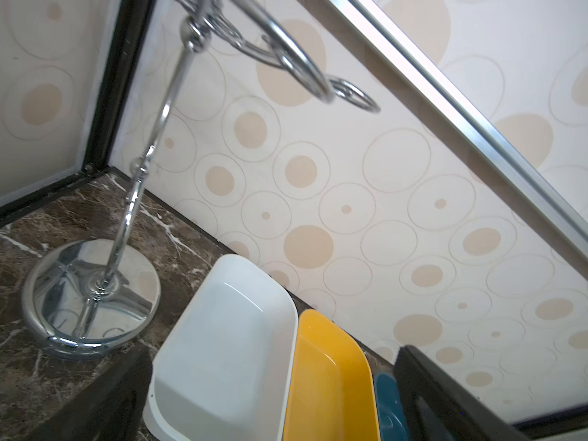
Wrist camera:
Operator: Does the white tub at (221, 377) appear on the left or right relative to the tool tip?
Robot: left
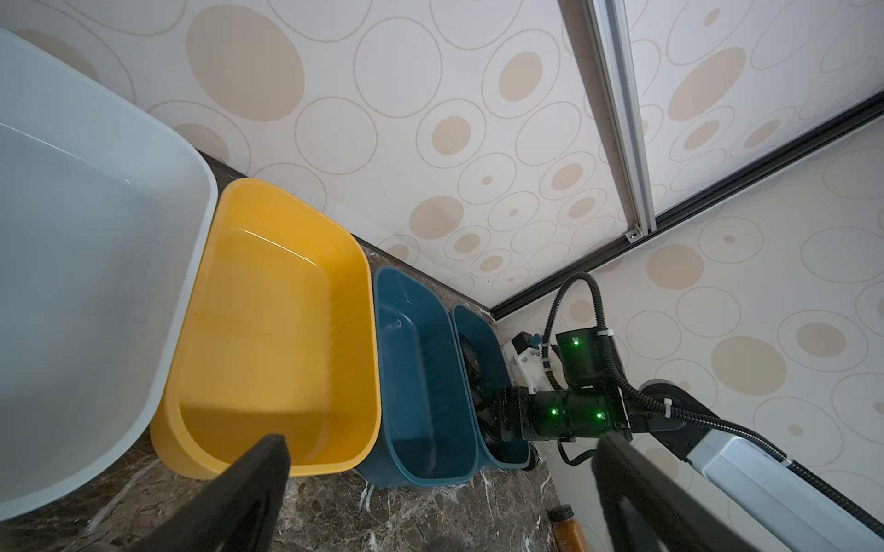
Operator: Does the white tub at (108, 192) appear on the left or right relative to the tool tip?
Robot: left
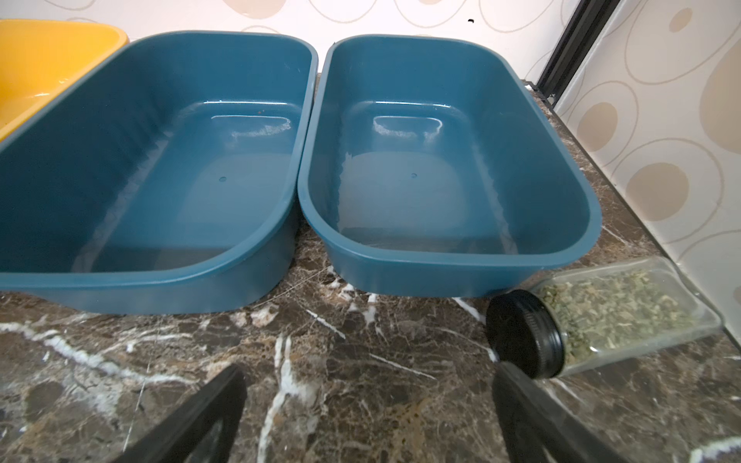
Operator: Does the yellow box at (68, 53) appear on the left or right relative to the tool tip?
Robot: left
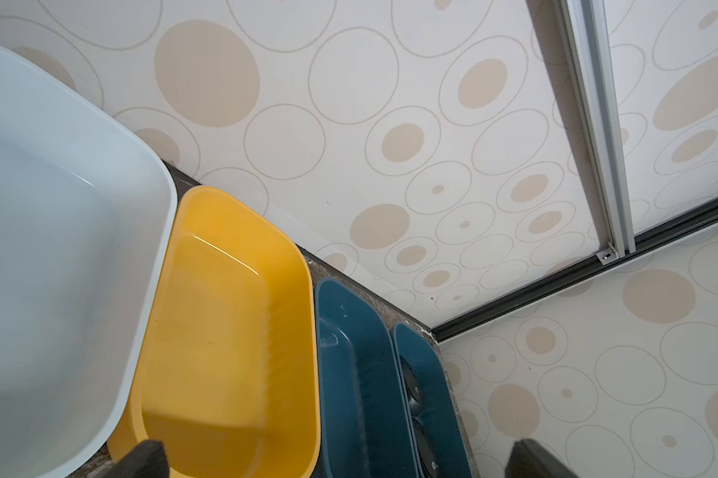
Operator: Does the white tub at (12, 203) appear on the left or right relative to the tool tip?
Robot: left
